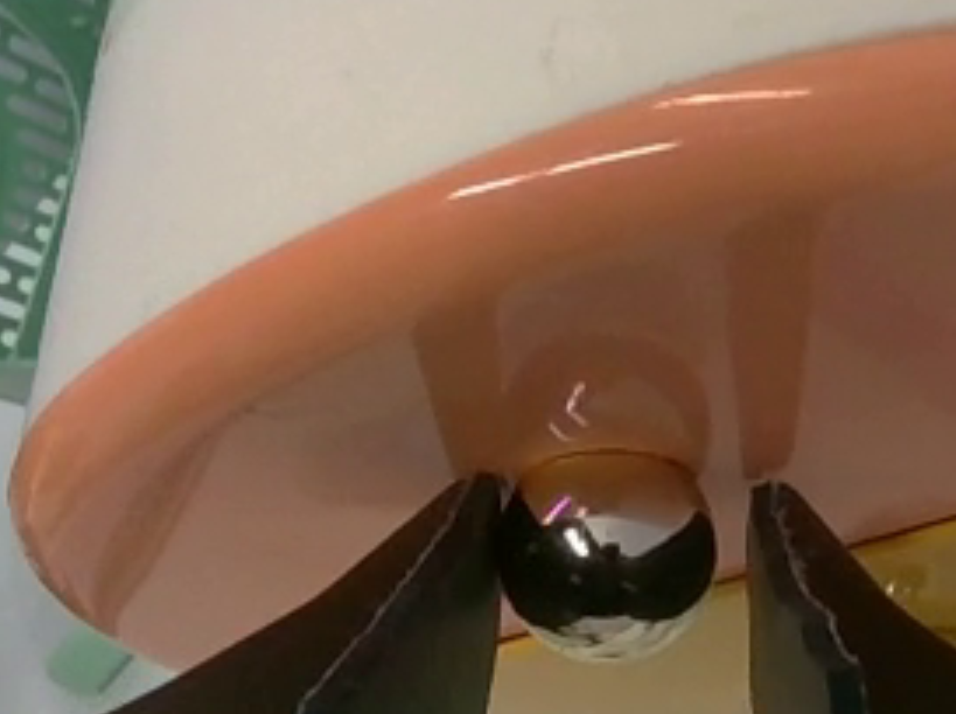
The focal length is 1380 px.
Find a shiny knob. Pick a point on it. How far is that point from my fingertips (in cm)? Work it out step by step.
Where the fingertips would meet: at (625, 513), depth ≈ 14.9 cm
Shiny knob: at (600, 533), depth ≈ 13.6 cm
Ahead = object depth - fingertip depth = 13.6 - 14.9 = -1.3 cm
Right of the fingertips ≈ -0.2 cm
Down from the fingertips ≈ 0.1 cm
Straight-line distance = sqrt(ahead^2 + right^2 + down^2) = sqrt((-1.3)^2 + (-0.2)^2 + 0.1^2) = 1.3 cm
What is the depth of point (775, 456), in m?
0.142
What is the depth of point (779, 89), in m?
0.101
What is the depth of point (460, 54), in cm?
11.4
